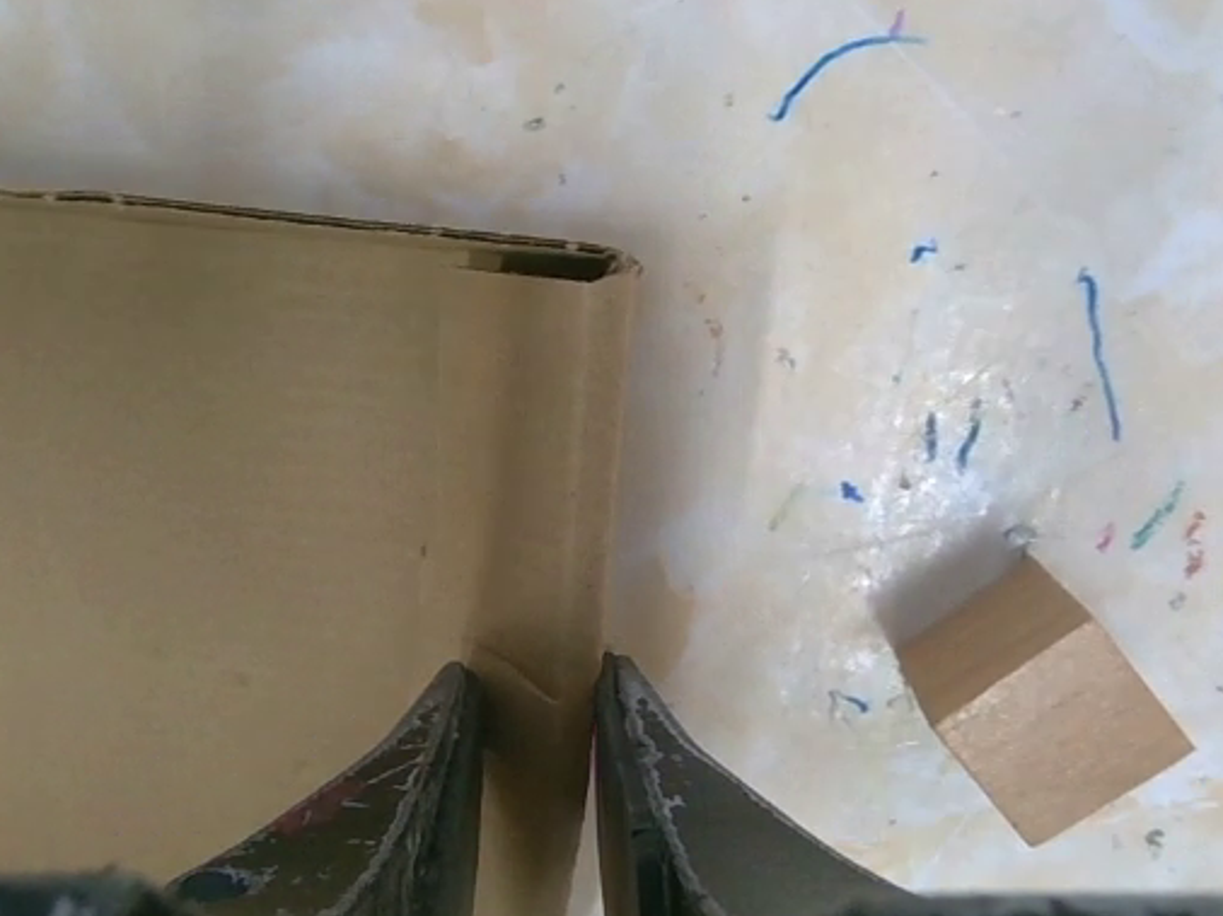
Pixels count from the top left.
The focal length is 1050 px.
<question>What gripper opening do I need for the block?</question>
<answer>approx. 24 mm</answer>
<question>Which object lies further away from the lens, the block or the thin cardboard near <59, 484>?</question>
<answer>the thin cardboard</answer>
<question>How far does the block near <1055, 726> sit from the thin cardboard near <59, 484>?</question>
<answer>approx. 148 mm</answer>
